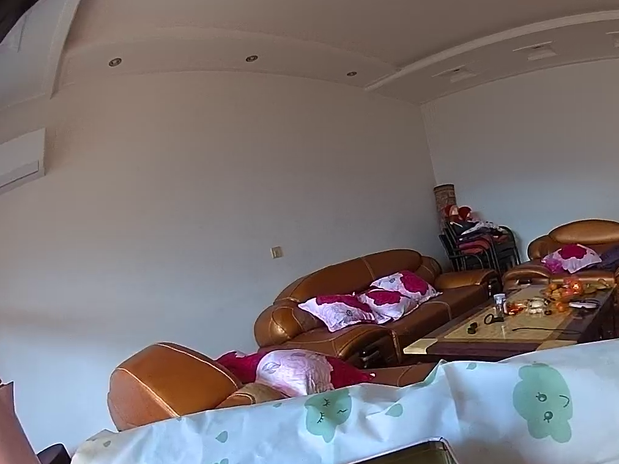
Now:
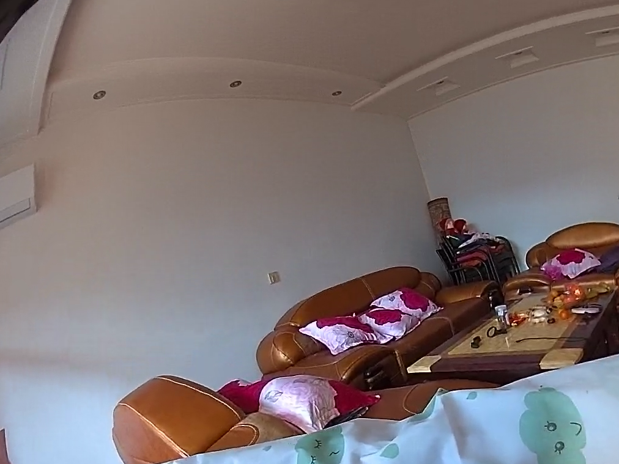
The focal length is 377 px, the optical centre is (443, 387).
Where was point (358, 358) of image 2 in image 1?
[355, 337]
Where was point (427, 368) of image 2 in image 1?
[423, 350]
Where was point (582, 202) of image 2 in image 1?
[588, 198]
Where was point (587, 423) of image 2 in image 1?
[574, 397]
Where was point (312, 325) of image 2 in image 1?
[312, 301]
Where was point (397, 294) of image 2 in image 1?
[397, 276]
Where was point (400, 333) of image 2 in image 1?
[398, 315]
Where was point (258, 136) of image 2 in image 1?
[270, 111]
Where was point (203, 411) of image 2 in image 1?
[201, 379]
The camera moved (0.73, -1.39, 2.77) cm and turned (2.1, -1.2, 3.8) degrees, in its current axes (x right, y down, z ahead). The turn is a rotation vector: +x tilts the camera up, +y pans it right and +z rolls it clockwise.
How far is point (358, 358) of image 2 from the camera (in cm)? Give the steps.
Match in image 1: (355, 337)
Lens distortion: small
With the camera's turn undone = (355, 337) rotated by (-2.1, 1.2, -3.8) degrees = (361, 357)
Parallax in x = 361 − 358 = 3 px, too small to triangulate
Estimated depth ≈ 213.9 cm
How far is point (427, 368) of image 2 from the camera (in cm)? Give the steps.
Match in image 1: (423, 350)
Lens distortion: small
With the camera's turn undone = (423, 350) rotated by (-2.1, 1.2, -3.8) degrees = (429, 365)
Parallax in y = 365 − 368 = -3 px, too small to triangulate
Estimated depth ≈ 166.3 cm
